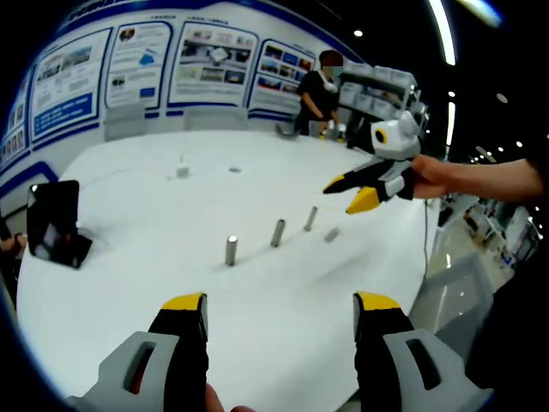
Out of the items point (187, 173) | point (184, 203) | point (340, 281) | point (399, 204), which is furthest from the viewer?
point (399, 204)

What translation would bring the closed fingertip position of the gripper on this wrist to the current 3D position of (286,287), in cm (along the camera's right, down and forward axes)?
(1.0, 6.0, 14.6)

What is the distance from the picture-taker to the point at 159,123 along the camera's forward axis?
5.017ft

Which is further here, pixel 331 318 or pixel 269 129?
pixel 269 129

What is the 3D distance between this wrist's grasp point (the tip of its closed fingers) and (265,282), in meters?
0.156

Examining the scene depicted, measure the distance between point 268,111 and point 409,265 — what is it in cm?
247.4

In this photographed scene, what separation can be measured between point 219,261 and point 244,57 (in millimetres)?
2313

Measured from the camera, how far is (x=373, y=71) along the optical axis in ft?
5.780

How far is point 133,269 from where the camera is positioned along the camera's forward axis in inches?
8.09

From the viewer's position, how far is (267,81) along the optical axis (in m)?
1.941

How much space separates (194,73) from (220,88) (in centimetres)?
38.3

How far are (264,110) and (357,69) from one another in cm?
159.0

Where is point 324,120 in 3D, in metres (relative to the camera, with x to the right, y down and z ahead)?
(0.436, -0.829, 1.503)

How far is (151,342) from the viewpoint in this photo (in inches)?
1.70

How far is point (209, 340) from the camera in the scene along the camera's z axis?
16.7 centimetres

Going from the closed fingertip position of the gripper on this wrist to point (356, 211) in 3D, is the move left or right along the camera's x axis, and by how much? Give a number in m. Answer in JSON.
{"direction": "right", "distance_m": 0.084}

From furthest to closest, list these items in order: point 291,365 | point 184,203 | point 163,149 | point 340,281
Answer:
1. point 163,149
2. point 184,203
3. point 340,281
4. point 291,365

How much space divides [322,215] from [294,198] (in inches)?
3.58

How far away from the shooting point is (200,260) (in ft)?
0.866

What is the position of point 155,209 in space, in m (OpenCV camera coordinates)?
(-0.259, -0.001, 0.325)

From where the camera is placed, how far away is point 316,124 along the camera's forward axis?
1.473 m

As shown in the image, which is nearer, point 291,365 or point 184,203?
point 291,365

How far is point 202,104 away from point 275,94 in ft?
3.317

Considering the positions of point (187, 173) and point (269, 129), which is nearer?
point (187, 173)

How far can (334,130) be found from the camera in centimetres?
156.5

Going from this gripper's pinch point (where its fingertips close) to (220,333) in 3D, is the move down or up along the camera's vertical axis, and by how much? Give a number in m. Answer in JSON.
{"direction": "down", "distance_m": 0.093}

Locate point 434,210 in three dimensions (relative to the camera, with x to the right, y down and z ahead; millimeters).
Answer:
(958, 2, 807)
